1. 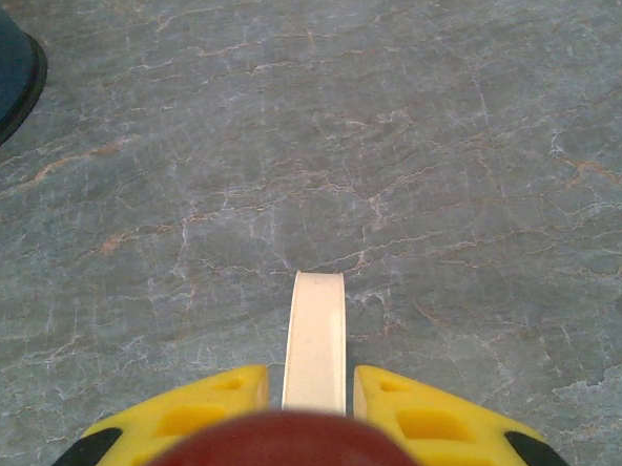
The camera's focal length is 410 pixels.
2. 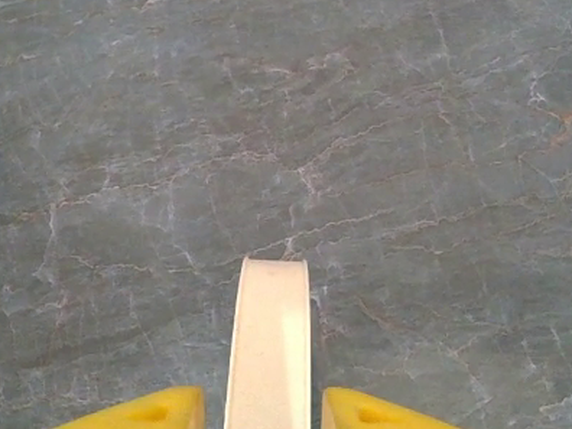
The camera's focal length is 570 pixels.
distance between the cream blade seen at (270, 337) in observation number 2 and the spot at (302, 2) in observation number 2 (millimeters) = 273
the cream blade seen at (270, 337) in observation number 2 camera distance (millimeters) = 182
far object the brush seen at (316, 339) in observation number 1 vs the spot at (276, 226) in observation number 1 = spot at (276, 226) in observation number 1
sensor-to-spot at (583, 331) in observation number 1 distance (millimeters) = 246
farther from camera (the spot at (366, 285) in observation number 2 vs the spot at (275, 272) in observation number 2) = spot at (366, 285) in observation number 2
